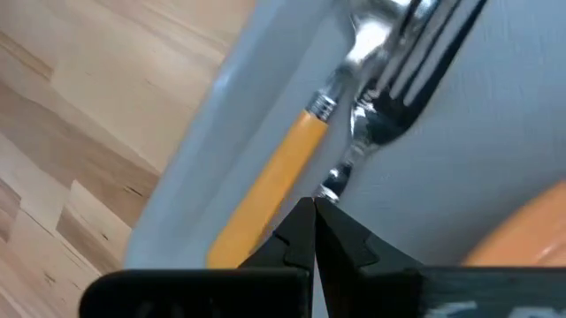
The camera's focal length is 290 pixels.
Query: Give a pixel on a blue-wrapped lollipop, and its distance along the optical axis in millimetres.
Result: I can't answer that: there isn't a blue-wrapped lollipop in the photo.
Query: At which pixel can you see an orange-handled spoon, and how far away, in millimetres?
Result: x=275, y=168, 128 mm
